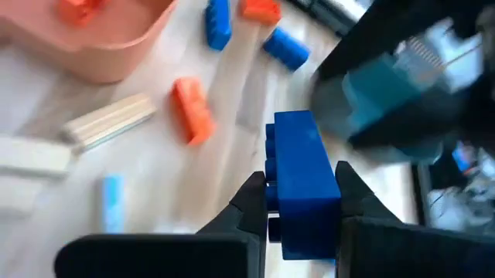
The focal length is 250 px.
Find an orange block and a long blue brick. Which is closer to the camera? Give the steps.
Orange block: at (188, 92), depth ≈ 25.6 cm
Long blue brick: at (217, 14), depth ≈ 31.8 cm
Depths: 25.6 < 31.8
Closer: orange block
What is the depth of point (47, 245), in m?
0.18
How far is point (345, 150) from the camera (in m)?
0.40
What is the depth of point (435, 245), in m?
0.04
